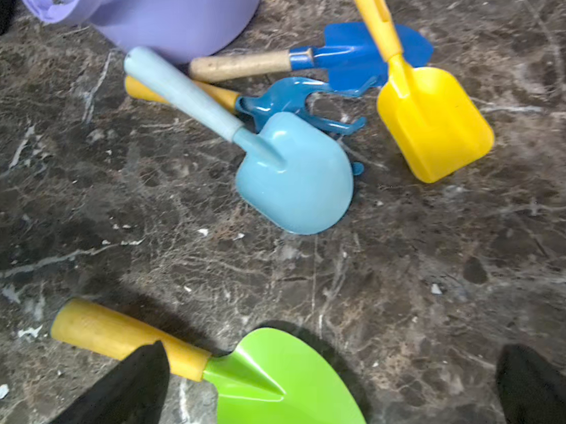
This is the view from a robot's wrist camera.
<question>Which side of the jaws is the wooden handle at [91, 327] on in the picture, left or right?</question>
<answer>Left.</answer>
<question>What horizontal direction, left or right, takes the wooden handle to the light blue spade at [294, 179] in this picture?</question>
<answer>Right.</answer>
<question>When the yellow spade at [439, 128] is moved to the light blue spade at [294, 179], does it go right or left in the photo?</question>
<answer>Left.</answer>
